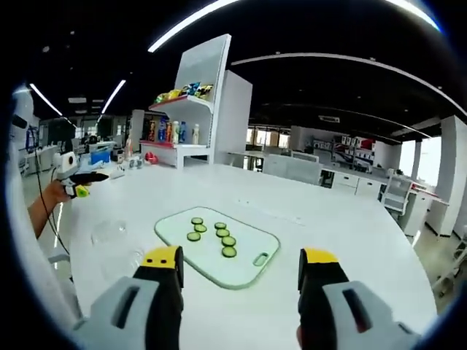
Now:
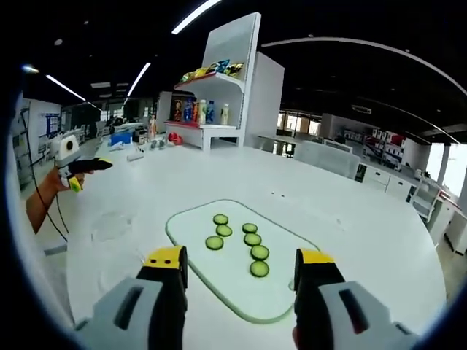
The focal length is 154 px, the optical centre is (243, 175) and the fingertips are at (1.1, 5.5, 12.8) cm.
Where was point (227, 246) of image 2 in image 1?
[203, 238]
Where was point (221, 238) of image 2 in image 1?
[199, 233]
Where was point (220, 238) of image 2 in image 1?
[197, 233]
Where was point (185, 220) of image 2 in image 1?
[170, 222]
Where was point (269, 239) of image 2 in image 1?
[236, 232]
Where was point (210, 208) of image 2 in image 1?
[188, 213]
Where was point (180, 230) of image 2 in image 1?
[166, 229]
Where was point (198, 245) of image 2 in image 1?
[182, 238]
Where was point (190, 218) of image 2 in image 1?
[173, 221]
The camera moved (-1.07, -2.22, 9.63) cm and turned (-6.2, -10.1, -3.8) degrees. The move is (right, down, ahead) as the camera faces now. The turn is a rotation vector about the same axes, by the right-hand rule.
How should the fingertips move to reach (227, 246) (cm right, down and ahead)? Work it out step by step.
In image 1: (203, 238)
Lens distortion: small
Corrected for the turn = (203, 238) rotated by (6.2, 10.1, 3.8) degrees = (229, 216)
Shift in y = 216 - 246 = -30 px
Pixels from centre = 216 - 175 = 41 px
Depth = (focal length × move down - pixels from centre × move ahead) / shift = (154 × (-2.22) - 41 × 9.63) / (-30) = (-341.88 - 394.83) / (-30) = -736.71 / (-30) = 24.6 cm
Right of the camera ≈ -2.7 cm
Down from the camera ≈ 12.4 cm
Offset = (right, down, depth) - fingertips = (-2.7, 12.4, 24.6) - (1.1, 5.5, 12.8) = (-3.8, 6.9, 11.8) cm
Between the fingers? no
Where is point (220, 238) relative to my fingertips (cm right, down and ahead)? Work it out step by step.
In image 1: (197, 233)
Lens distortion: small
Corrected for the turn = (197, 233) rotated by (6.2, 10.1, 3.8) degrees = (223, 211)
Shift in y = 211 - 238 = -27 px
Pixels from centre = 211 - 175 = 36 px
Depth = (focal length × move down - pixels from centre × move ahead) / shift = (154 × (-2.22) - 36 × 9.63) / (-27) = (-341.88 - 346.68) / (-27) = -688.56 / (-27) = 25.5 cm
Right of the camera ≈ -4.1 cm
Down from the camera ≈ 11.1 cm
Offset = (right, down, depth) - fingertips = (-4.1, 11.1, 25.5) - (1.1, 5.5, 12.8) = (-5.2, 5.6, 12.7) cm
Between the fingers? no
